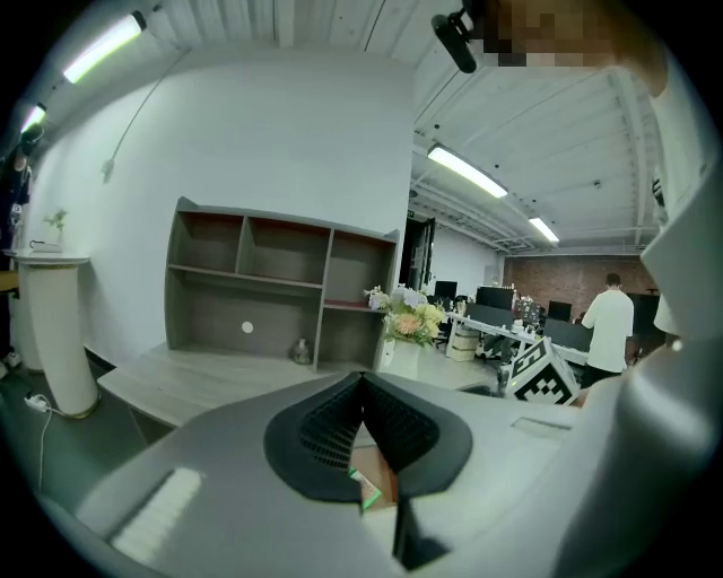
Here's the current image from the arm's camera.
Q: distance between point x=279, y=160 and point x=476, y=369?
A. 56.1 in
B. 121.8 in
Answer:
B. 121.8 in
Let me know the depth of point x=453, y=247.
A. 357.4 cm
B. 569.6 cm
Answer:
A. 357.4 cm
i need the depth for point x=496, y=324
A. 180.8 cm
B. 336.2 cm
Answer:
A. 180.8 cm
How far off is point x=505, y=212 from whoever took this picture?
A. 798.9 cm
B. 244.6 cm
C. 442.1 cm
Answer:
B. 244.6 cm
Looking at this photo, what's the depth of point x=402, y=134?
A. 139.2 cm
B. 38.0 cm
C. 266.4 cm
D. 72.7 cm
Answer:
D. 72.7 cm
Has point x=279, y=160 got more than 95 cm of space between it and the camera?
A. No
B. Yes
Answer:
A. No
